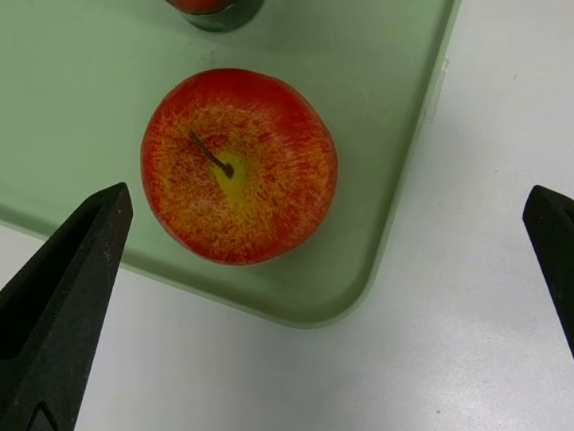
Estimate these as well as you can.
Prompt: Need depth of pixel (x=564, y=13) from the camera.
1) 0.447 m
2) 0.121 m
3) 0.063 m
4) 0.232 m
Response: 4) 0.232 m

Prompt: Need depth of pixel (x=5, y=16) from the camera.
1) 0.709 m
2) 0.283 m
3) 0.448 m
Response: 2) 0.283 m

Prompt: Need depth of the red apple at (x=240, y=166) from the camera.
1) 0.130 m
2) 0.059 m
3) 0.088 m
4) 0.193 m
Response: 4) 0.193 m

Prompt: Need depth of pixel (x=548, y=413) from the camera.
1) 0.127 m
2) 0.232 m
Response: 2) 0.232 m

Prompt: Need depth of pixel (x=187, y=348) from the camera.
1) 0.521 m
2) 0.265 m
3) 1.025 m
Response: 2) 0.265 m

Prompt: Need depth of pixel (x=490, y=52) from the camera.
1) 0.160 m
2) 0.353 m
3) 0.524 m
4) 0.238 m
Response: 4) 0.238 m

